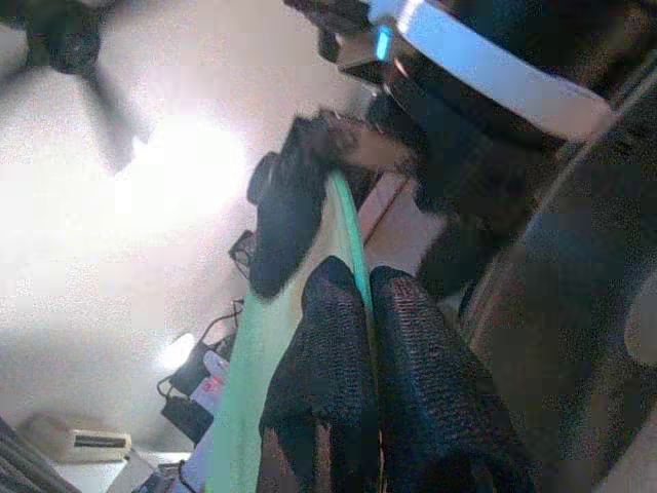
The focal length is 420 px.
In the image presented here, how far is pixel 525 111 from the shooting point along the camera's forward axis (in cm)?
10.3

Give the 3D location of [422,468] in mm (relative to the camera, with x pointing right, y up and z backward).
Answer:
(12, -29, -54)

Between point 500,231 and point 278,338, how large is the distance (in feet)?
0.32

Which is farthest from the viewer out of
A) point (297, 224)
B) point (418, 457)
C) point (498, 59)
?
point (297, 224)

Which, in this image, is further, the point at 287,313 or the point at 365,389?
the point at 287,313

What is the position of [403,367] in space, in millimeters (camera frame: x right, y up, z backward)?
(11, -18, -63)

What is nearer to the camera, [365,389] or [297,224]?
[365,389]

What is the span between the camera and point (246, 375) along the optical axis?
0.664ft

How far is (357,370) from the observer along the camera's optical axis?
6.2cm

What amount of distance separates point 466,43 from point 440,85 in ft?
0.06

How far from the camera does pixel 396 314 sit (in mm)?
71

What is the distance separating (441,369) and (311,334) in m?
0.02

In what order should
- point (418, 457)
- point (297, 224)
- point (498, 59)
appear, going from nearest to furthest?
point (418, 457), point (498, 59), point (297, 224)

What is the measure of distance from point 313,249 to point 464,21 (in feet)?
0.28

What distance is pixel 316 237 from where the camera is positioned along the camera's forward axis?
15.3 centimetres

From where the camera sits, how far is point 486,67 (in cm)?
10.1

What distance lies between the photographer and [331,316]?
0.07 m

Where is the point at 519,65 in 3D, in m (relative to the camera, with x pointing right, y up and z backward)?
(0.046, 0.044, -0.100)

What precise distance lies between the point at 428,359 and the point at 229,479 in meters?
0.17

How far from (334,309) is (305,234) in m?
0.09

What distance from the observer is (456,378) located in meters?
0.06

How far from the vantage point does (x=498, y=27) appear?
10.2cm

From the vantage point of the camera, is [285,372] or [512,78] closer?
[285,372]
